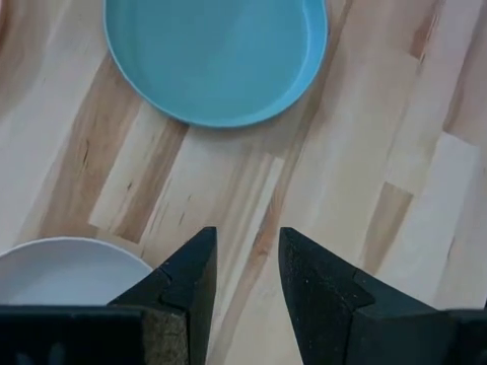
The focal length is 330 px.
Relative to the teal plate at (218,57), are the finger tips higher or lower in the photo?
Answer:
Lower
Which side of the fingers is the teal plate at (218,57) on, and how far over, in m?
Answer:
Left 0.014 metres
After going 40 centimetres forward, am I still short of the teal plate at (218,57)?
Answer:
No
